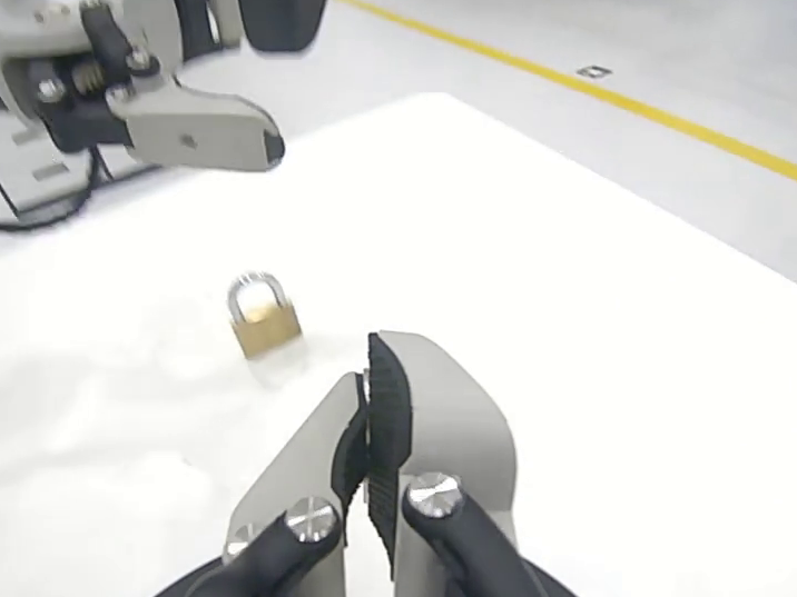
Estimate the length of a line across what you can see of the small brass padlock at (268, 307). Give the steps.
Actual span ≈ 4.4 cm
Edges: (231, 323), (290, 299)
Span in the image = √((290 - 231)² + (323 - 299)²) = 64 px
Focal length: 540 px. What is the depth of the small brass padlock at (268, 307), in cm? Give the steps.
Distance from the camera = focal length · actual span / span in the image = 540 · 4.4 / 64 = 37.1 cm
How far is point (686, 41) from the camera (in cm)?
238.5
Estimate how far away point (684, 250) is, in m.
0.393
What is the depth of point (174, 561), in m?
0.282
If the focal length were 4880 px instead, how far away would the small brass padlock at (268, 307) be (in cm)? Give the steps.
Distance from the camera = focal length · actual span / span in the image = 4880 · 4.4 / 64 = 335.5 cm
